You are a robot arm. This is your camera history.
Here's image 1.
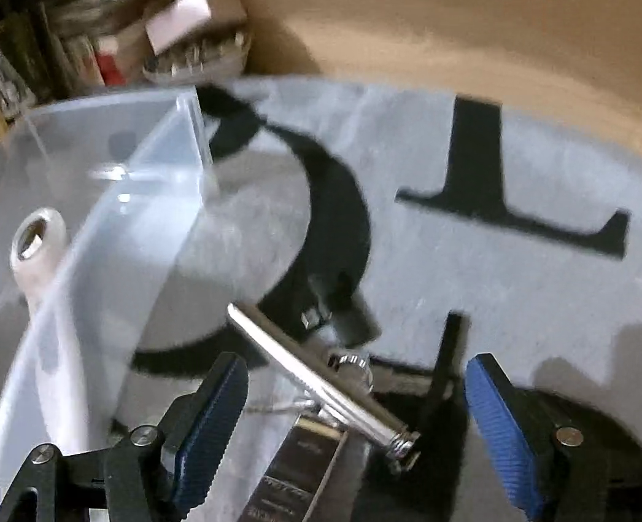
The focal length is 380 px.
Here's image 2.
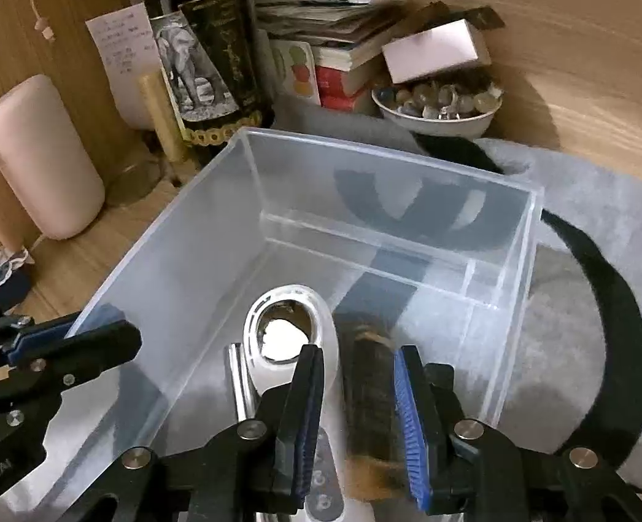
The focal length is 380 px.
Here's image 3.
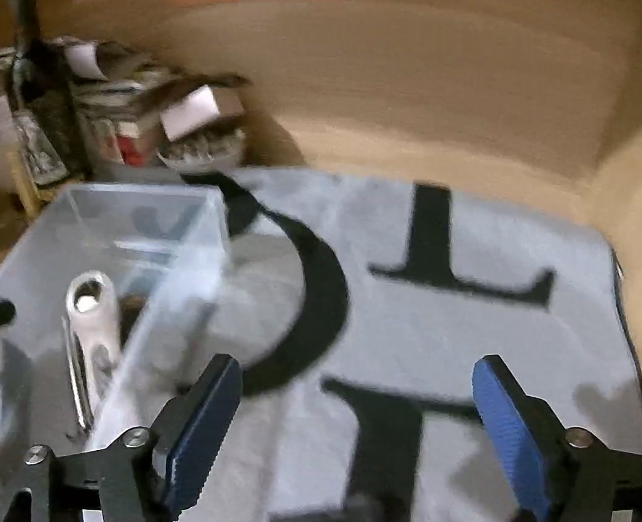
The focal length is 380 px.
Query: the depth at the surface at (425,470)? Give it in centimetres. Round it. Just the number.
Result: 20
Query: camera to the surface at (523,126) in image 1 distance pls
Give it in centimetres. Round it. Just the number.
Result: 27
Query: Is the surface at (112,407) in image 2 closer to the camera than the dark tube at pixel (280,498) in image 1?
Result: no
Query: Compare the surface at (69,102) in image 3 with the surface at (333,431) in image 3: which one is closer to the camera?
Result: surface at (333,431) in image 3
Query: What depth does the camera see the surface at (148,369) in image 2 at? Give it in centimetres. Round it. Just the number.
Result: 19
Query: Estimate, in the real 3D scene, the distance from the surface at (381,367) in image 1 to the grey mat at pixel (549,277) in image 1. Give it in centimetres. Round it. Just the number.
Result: 11
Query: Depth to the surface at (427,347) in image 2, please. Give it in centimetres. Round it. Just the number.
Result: 19
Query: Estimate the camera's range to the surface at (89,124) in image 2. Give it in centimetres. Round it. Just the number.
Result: 33
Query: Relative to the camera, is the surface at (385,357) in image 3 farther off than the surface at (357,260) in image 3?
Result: no
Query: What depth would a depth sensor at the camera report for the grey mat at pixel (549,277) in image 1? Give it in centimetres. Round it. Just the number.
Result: 19
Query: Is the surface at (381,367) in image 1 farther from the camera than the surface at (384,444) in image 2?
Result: yes
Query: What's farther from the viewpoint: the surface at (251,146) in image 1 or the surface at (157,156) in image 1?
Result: surface at (251,146) in image 1
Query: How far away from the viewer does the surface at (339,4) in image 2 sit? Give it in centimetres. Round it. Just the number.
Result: 23
